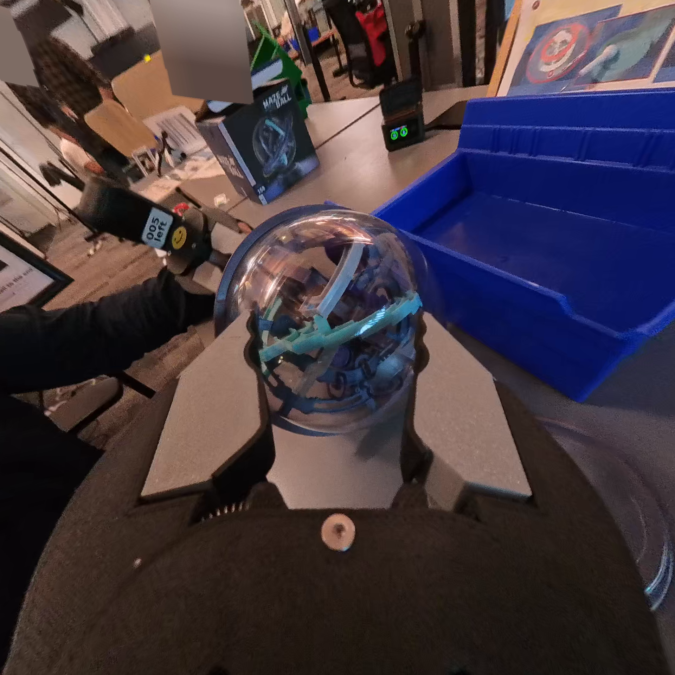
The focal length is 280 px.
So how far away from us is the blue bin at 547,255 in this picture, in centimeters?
28.1 centimeters
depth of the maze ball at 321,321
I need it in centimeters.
14.0 centimeters
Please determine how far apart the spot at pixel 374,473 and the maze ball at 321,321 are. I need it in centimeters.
14.2 centimeters
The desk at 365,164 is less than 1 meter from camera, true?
yes
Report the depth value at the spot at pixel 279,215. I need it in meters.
0.172 meters
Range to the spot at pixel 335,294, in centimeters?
14.5 centimeters
